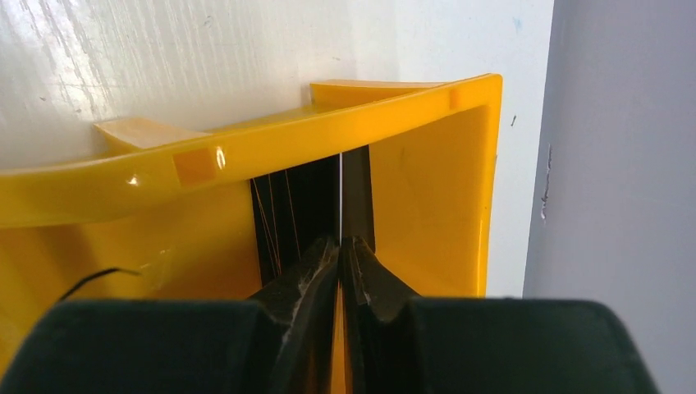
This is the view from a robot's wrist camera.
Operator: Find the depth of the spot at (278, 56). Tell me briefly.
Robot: The spot at (278, 56) lies at roughly 157 millimeters from the camera.
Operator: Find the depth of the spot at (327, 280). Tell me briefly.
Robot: The spot at (327, 280) lies at roughly 92 millimeters from the camera.
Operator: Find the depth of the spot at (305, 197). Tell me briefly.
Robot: The spot at (305, 197) lies at roughly 176 millimeters from the camera.
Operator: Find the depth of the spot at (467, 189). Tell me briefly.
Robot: The spot at (467, 189) lies at roughly 155 millimeters from the camera.
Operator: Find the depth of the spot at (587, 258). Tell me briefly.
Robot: The spot at (587, 258) lies at roughly 431 millimeters from the camera.
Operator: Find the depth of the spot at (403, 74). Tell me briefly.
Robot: The spot at (403, 74) lies at roughly 216 millimeters from the camera.
